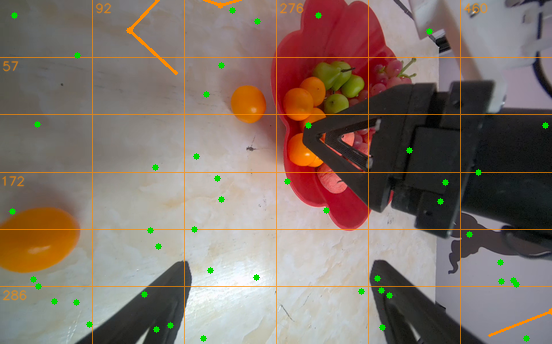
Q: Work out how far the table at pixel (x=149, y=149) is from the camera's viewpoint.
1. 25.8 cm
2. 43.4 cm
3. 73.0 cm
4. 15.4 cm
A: 4
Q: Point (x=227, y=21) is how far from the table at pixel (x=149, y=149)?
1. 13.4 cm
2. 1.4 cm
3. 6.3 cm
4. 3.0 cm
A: 1
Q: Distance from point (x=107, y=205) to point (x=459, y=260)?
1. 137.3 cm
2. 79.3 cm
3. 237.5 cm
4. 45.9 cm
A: 2
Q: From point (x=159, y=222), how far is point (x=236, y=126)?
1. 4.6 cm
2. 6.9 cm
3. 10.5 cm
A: 3
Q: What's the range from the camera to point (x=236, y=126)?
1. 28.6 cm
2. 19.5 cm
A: 2
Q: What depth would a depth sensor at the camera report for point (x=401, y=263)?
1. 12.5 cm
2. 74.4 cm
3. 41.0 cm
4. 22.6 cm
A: 3
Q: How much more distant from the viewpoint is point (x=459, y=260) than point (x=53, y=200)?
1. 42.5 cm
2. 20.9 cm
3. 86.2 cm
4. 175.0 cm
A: 1
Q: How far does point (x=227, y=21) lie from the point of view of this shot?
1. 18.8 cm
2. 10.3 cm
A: 1
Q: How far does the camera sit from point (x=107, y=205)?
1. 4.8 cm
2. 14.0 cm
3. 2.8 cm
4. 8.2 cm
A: 2
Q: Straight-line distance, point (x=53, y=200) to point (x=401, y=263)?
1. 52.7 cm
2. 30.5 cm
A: 1
